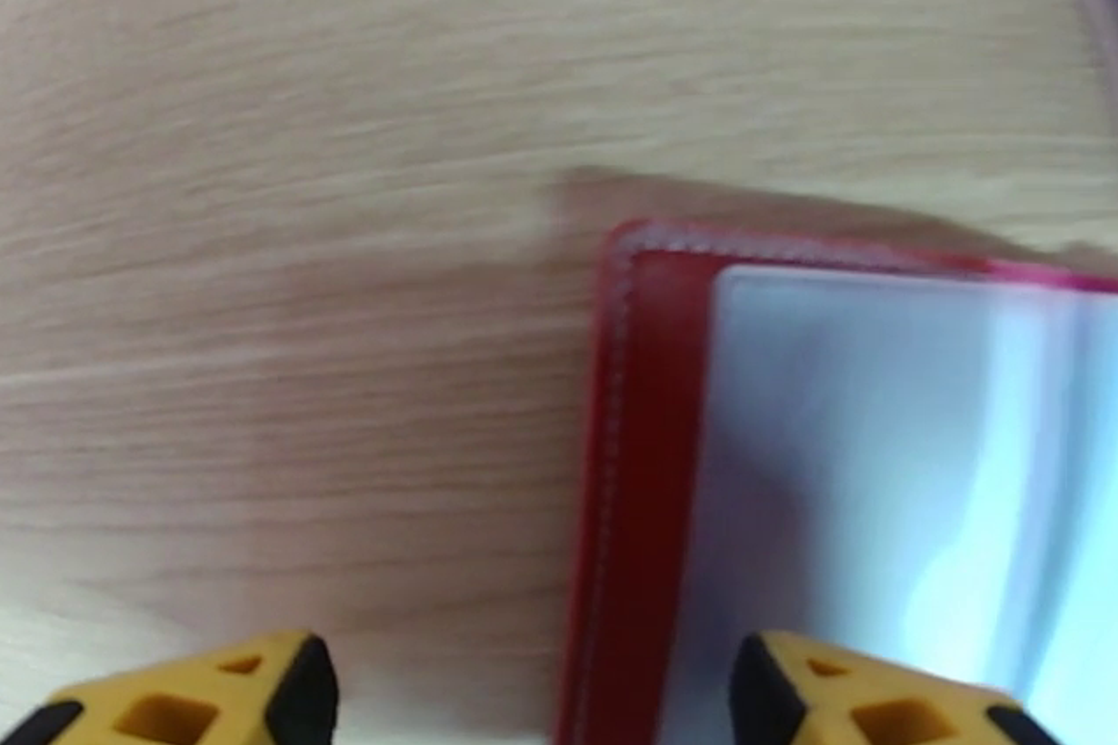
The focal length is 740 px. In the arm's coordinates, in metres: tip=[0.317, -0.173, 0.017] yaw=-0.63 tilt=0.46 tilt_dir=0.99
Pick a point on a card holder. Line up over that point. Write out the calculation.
Card holder: at (612, 494)
Going straight down, the gripper lands at: (541, 626)
Error right in the picture: about 0.010 m
Error up in the picture: about 0.021 m
Picture right, in the arm's axes = (cos(yaw), sin(yaw)) = (cos(-0.63), sin(-0.63)) = (0.808, -0.589)
Picture up, in the arm's axes = (-sin(yaw), cos(yaw)) = (0.589, 0.808)
Move = error right * picture right + error up * picture up = 0.010 * (0.808, -0.589) + 0.021 * (0.589, 0.808) = (0.020, 0.011) m
Target = tip + move = (0.317, -0.173) + (0.020, 0.011) = (0.337, -0.162) m
Distance to move = sqrt(0.020^2 + 0.011^2) = 0.023 m
Lined up before the move (within 0.02 m)? 0.023 >= 0.02, so no
